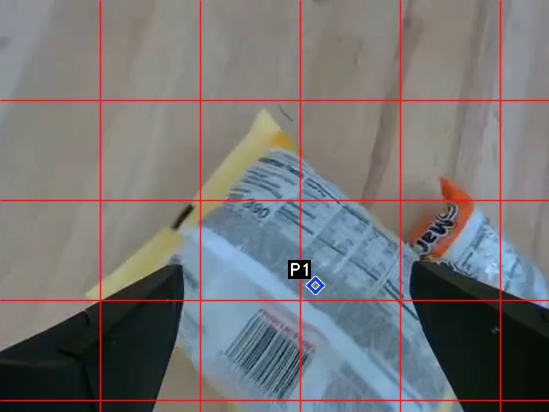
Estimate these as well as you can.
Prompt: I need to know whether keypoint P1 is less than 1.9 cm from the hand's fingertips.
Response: No

